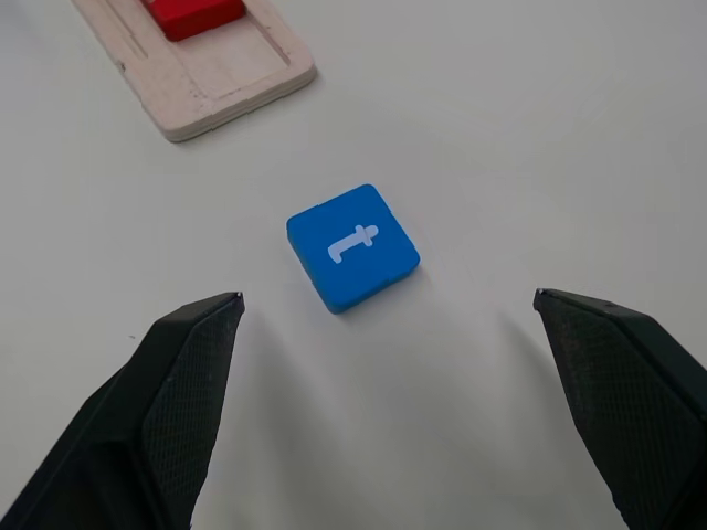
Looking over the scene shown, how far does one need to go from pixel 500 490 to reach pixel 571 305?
0.057m

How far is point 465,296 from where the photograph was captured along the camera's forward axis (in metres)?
0.135

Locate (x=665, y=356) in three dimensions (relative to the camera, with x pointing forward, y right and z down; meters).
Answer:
(0.066, 0.048, 0.014)

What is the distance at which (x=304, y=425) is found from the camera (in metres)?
0.116

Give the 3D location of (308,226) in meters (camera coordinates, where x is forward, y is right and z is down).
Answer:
(0.124, -0.011, -0.011)

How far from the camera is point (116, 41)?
15.4cm

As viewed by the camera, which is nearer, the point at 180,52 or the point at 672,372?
the point at 672,372

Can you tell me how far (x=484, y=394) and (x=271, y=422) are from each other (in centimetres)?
6.0

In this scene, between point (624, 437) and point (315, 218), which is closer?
point (624, 437)

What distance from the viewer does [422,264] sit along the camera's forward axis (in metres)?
0.138

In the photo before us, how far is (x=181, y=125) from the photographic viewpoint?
0.143 meters

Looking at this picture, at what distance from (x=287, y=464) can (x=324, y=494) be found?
0.46 inches

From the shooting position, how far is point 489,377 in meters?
0.127

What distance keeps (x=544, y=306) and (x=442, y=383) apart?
0.040m

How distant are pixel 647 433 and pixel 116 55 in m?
0.181

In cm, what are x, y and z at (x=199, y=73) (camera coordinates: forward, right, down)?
(15.3, -5.2, -6.8)

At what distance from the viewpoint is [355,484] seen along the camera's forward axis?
0.367 ft

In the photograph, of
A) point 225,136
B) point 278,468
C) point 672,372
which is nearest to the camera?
point 672,372

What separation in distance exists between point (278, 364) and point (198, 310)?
0.144 feet

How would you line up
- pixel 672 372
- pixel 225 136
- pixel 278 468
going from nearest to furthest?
1. pixel 672 372
2. pixel 278 468
3. pixel 225 136

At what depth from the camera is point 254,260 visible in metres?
0.134

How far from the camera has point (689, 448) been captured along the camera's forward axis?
0.197 ft

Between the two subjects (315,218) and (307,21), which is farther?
(307,21)
